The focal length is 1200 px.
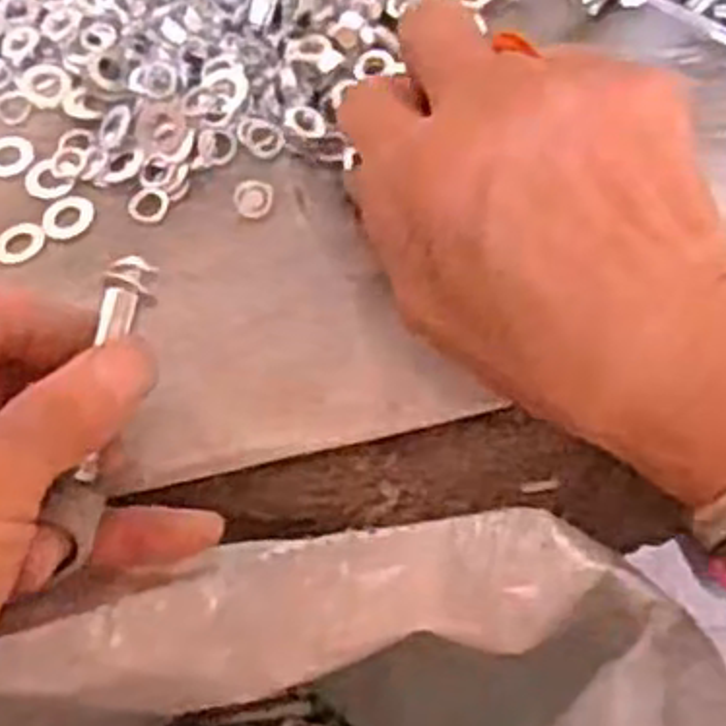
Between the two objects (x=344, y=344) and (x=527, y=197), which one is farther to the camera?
(x=344, y=344)

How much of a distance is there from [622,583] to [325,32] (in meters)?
0.19

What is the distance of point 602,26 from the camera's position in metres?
0.38

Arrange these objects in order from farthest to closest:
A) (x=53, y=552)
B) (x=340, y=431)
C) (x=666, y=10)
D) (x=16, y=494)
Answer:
(x=666, y=10), (x=340, y=431), (x=53, y=552), (x=16, y=494)

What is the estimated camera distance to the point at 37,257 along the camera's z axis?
342 millimetres

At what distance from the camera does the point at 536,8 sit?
385 millimetres

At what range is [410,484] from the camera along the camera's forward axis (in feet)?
1.07

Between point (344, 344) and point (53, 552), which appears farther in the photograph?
point (344, 344)

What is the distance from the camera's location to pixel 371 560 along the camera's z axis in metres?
0.30

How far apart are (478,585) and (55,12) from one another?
0.22m

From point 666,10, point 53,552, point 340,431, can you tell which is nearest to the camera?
point 53,552

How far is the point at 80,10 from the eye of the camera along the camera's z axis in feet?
1.23

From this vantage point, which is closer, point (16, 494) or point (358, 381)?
point (16, 494)

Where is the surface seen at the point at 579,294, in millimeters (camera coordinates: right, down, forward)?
(49, -16, 278)

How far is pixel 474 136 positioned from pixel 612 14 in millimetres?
129

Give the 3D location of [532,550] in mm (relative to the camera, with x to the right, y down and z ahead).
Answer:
(43, 47, 312)

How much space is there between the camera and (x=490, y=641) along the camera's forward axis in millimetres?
305

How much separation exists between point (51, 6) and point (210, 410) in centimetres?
15.5

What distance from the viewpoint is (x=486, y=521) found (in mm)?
312

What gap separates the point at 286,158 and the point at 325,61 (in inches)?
1.44

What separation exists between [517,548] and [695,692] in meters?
0.06

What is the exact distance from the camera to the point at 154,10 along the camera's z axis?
0.37 m

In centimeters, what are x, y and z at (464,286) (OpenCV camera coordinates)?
(2.4, -1.8, 28.9)
